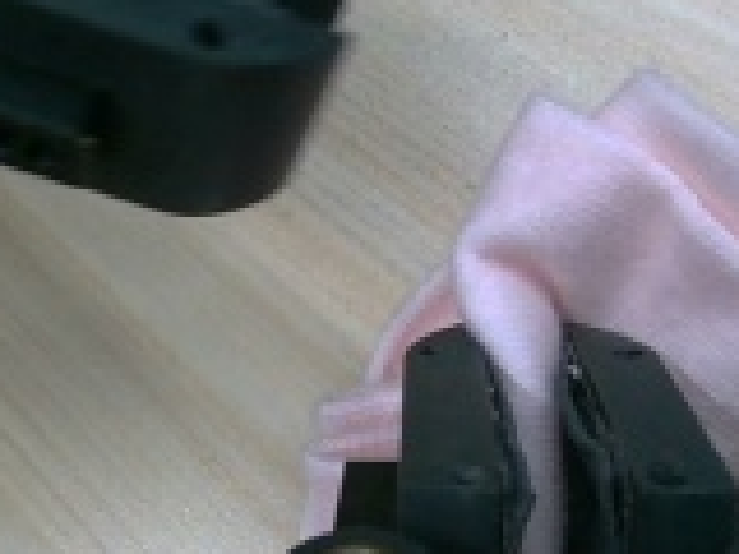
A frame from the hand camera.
Operator: Judging by depth only, is the spot at (233, 311) nearer to the viewer than the spot at (478, 468)?
Robot: No.
Operator: Is the spot at (491, 43) less than 7 centimetres from the camera?
Robot: No.
Operator: what is distance of the spot at (695, 228) to the camera
Tell me briefly.
Robot: The spot at (695, 228) sits about 8.9 centimetres away.
